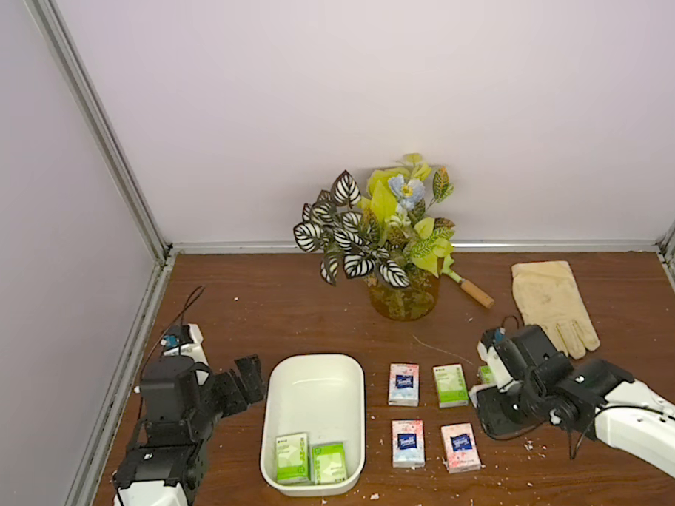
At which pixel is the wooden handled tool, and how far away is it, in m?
(477, 295), 1.128 m
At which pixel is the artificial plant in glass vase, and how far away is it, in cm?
(387, 232), 94.5 cm
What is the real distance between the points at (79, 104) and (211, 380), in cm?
58.8
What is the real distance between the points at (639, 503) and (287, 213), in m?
0.758
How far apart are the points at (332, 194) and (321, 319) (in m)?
0.281
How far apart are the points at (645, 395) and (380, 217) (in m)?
0.552
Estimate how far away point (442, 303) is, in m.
1.129
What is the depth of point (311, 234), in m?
0.930
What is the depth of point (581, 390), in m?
0.587
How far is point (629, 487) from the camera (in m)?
0.883
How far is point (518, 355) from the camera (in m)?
0.662
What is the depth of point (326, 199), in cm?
94.0
